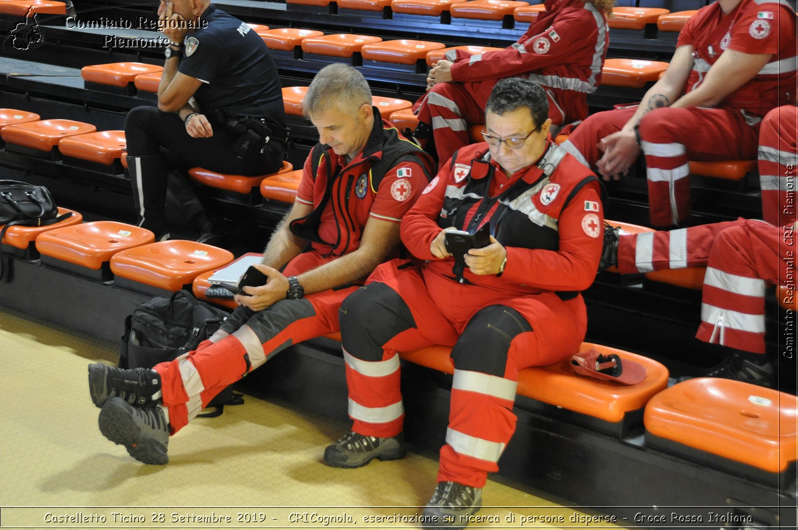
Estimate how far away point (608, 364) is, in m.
2.055
